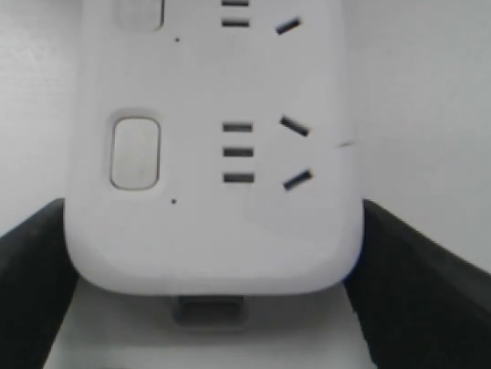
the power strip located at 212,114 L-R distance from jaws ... Left: 0.1 cm.
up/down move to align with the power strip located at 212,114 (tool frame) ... Up: 3.6 cm.
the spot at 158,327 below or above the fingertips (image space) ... Below.
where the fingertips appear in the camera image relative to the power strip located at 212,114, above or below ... Below.
